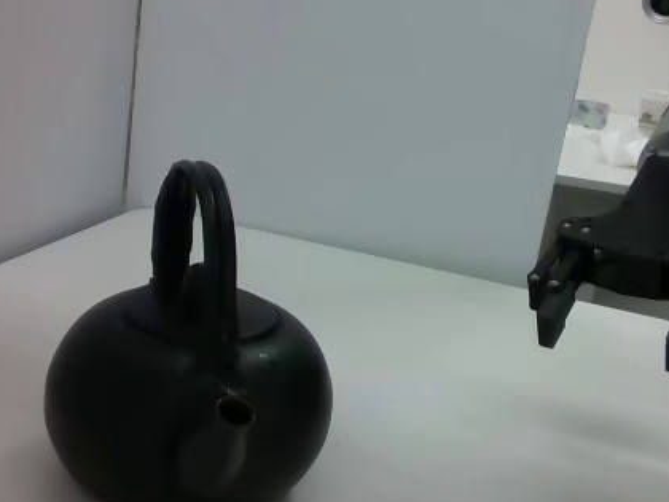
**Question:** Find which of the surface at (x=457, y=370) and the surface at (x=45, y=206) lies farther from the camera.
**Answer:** surface at (x=45, y=206)

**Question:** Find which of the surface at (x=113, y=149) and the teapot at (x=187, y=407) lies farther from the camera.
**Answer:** surface at (x=113, y=149)

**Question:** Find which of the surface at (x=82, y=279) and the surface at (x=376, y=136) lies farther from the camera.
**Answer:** surface at (x=376, y=136)

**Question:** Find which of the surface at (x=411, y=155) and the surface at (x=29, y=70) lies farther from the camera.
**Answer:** surface at (x=411, y=155)

